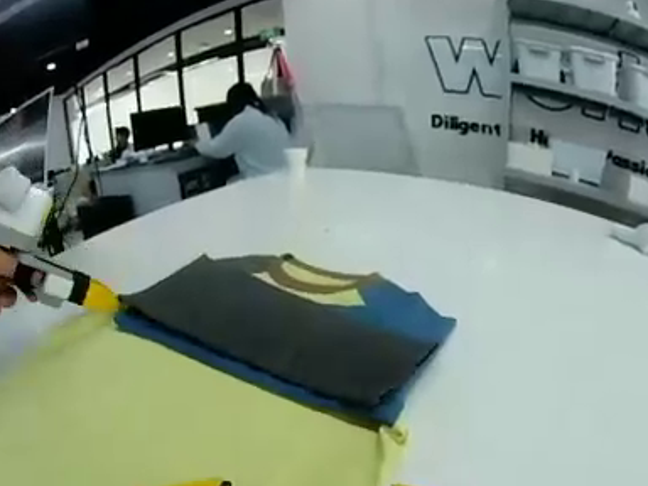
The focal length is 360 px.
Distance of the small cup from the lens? 3.5 ft
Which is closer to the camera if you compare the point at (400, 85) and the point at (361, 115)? the point at (361, 115)
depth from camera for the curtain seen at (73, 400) not in the image
